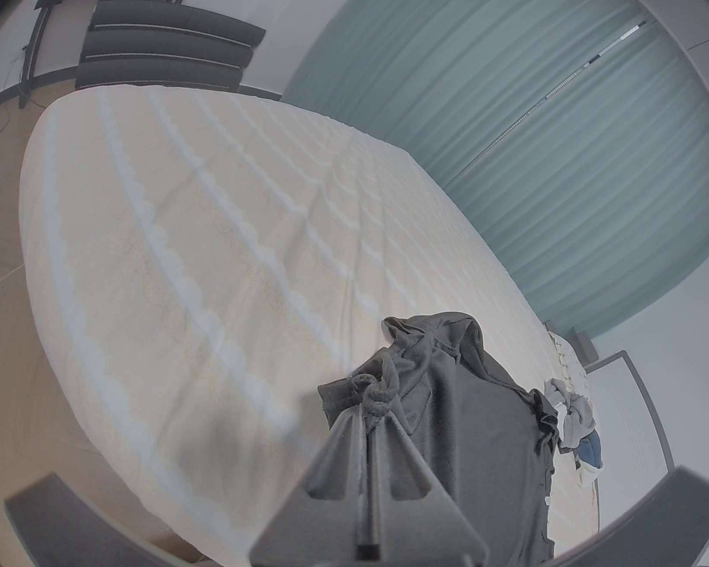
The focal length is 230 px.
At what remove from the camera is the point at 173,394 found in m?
0.100

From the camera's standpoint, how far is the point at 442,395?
0.214 metres

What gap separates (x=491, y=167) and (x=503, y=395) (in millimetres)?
1454

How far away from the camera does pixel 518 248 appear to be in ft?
4.377

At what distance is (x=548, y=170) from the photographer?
1047 mm

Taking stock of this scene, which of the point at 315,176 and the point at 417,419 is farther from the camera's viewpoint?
the point at 315,176

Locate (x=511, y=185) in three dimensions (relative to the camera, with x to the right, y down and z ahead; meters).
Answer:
(1.006, -0.655, 1.211)

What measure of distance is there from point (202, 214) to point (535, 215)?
1.718 meters

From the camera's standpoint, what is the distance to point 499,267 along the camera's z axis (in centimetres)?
102.0

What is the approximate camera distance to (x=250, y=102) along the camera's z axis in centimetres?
36.6

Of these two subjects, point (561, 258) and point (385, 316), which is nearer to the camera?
point (385, 316)

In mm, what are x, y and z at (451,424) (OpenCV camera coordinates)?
(98, 142, 191)

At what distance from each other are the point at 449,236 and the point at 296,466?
666 mm

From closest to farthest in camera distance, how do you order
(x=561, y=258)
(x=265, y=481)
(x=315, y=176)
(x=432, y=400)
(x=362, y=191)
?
(x=265, y=481) < (x=432, y=400) < (x=315, y=176) < (x=362, y=191) < (x=561, y=258)

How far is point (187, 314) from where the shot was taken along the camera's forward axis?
0.130 meters

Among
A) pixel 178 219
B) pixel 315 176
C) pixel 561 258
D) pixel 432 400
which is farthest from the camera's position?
pixel 561 258

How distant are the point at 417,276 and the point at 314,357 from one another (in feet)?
0.773

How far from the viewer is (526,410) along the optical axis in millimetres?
357

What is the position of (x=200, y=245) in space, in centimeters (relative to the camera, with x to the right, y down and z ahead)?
(-12.4, -3.2, 16.1)

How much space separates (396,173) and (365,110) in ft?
3.957

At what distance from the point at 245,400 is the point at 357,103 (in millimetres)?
1957

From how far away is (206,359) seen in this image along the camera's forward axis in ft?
0.405

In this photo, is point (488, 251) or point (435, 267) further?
point (488, 251)
